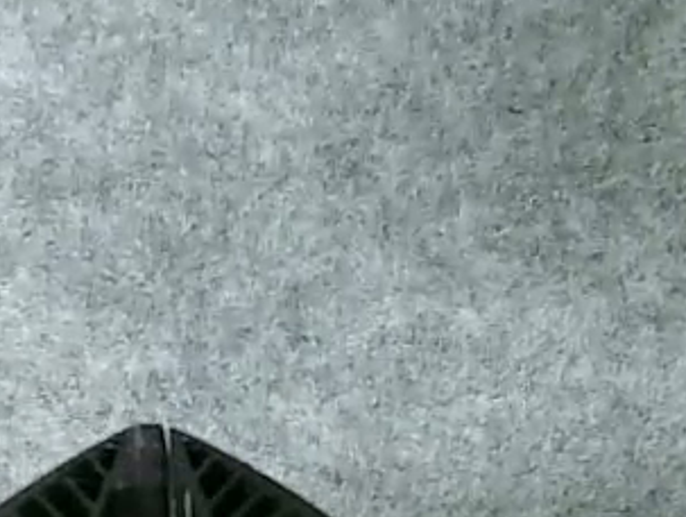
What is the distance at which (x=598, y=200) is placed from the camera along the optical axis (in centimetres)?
20.7

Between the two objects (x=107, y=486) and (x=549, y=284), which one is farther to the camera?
(x=549, y=284)

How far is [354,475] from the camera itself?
0.699 feet

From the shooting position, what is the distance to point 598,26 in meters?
0.201

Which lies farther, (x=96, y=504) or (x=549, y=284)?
(x=549, y=284)

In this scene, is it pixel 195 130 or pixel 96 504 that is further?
pixel 195 130

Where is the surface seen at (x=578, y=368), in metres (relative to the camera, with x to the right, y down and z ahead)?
(0.046, 0.022, 0.213)

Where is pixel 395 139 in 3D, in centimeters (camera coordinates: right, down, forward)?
(1.0, -2.3, 20.1)

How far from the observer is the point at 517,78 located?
0.201m

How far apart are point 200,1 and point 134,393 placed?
0.258ft

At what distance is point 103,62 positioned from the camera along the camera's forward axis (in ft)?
0.637

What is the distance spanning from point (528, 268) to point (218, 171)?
6.3 centimetres

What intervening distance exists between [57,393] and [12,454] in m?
0.017

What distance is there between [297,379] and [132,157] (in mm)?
55

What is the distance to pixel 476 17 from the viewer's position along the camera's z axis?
19.9 centimetres

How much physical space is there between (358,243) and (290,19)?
0.045m

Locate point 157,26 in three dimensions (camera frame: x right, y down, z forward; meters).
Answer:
(-0.035, -0.044, 0.194)

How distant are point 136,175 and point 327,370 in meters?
0.055

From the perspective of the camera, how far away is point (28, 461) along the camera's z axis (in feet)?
0.686

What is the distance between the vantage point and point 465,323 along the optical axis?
0.686 feet

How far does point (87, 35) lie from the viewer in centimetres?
19.3
